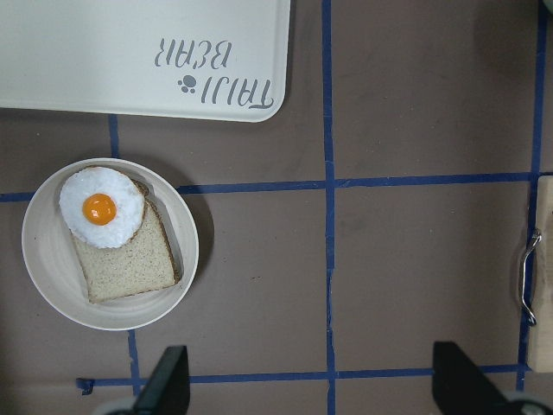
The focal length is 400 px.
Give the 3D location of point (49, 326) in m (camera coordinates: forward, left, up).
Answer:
(0.493, 0.281, -0.146)

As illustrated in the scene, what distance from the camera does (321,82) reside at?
0.45 meters

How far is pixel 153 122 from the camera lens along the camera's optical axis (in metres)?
0.46

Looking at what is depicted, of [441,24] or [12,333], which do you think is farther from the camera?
[12,333]

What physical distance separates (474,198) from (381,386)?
257 mm

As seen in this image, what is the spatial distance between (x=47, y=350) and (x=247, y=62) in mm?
425

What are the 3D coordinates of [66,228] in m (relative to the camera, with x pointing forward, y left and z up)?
(0.464, 0.245, -0.024)

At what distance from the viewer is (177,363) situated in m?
0.13

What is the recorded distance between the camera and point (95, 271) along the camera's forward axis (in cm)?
46.0

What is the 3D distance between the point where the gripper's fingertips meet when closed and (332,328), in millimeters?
348

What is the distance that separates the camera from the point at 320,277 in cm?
48.2

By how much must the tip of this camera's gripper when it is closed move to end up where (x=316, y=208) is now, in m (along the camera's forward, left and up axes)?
(0.310, -0.033, 0.056)

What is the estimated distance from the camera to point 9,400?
507 mm

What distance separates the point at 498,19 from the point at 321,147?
23.7 centimetres

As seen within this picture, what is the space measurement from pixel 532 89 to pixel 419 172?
6.07 inches

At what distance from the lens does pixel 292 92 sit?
1.477 feet

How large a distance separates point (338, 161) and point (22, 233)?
0.36 meters

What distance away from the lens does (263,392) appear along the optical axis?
1.654 feet

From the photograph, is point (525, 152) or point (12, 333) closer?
point (525, 152)

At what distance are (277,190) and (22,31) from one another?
33.2 centimetres

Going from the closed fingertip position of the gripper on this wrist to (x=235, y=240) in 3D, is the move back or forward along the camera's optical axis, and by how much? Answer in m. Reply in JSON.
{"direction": "forward", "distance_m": 0.316}

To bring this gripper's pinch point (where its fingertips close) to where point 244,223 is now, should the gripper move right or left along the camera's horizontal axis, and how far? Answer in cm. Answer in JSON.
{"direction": "left", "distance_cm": 5.2}

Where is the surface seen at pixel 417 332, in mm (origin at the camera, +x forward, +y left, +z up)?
(492, -171, -153)

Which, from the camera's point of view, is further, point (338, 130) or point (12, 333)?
point (12, 333)

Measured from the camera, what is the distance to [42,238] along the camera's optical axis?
460 mm
